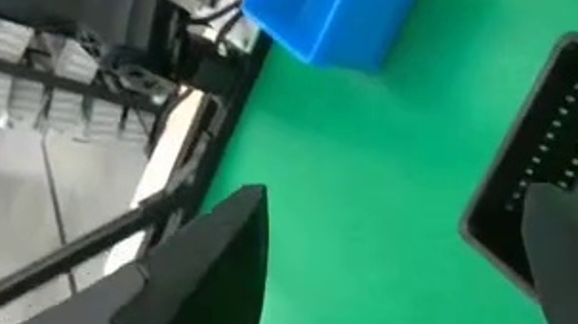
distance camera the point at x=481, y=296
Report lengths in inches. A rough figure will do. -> 14 in
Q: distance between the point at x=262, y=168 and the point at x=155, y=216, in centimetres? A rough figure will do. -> 15 cm
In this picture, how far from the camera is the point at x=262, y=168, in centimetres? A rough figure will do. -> 61 cm
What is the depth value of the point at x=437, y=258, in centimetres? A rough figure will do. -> 40 cm
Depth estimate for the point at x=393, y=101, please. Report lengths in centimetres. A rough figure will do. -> 47 cm
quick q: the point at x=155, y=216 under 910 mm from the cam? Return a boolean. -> true
